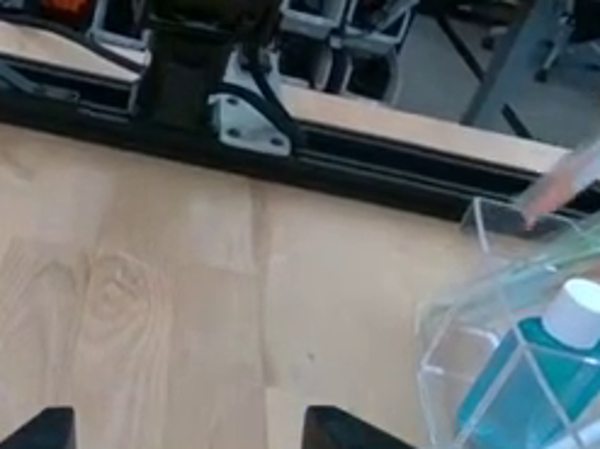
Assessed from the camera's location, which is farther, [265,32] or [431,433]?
[265,32]

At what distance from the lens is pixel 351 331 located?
443mm

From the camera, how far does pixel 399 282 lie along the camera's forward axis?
50.1 cm

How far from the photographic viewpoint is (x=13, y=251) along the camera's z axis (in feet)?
1.321

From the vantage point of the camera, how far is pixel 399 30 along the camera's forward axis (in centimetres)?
213.7

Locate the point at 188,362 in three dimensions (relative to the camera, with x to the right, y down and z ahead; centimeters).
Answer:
(-5.4, 6.7, 37.7)

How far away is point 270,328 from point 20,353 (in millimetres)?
136

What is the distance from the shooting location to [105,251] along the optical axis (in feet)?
1.411

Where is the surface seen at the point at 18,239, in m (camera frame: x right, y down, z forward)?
(-0.154, 0.007, 0.414)

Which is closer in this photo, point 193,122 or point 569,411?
point 569,411

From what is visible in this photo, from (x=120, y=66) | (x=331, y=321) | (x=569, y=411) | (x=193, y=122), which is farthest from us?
(x=120, y=66)

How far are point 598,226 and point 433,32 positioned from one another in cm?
351.7

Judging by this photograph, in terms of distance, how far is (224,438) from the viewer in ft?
1.127

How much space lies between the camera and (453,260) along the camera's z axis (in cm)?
54.4

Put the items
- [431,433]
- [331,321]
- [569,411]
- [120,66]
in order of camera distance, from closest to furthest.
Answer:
[569,411]
[431,433]
[331,321]
[120,66]

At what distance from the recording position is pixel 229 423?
0.352 metres

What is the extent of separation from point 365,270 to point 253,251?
0.071 metres

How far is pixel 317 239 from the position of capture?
0.515 metres

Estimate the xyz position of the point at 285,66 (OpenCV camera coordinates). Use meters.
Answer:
(-0.052, -0.413, 2.174)

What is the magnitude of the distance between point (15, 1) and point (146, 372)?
243.6 centimetres

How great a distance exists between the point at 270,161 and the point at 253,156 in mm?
12

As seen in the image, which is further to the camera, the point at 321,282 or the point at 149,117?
the point at 149,117

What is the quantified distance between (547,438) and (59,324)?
0.224 m
